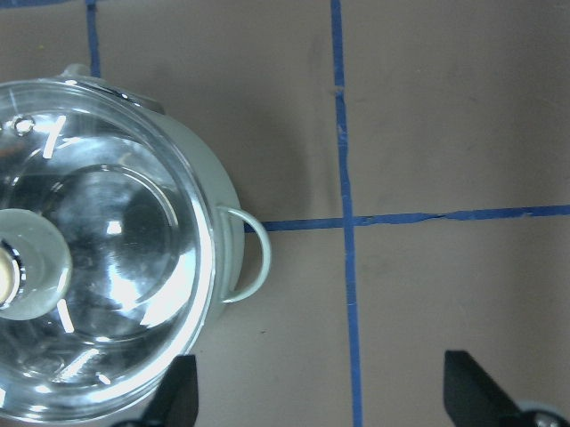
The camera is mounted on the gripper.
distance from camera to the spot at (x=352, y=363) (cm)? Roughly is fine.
roughly 42 cm

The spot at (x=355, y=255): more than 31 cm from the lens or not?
yes

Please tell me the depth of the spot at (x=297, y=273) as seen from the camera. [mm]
roughly 418 mm

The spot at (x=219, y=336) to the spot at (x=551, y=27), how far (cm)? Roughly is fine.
roughly 45 cm

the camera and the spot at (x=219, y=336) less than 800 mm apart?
yes

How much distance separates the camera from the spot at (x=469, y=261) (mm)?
roughly 411 mm

